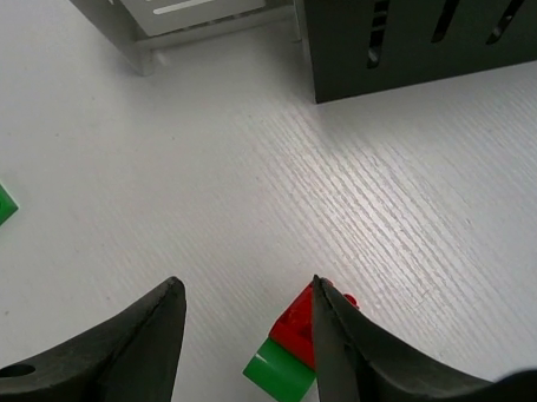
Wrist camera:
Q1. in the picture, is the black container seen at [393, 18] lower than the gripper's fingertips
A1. No.

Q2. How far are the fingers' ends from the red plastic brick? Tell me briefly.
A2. Roughly 0.08 m.

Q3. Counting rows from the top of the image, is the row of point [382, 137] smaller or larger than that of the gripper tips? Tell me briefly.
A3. The row number is smaller for point [382, 137].

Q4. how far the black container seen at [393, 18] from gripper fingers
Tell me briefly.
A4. It's 0.14 m.

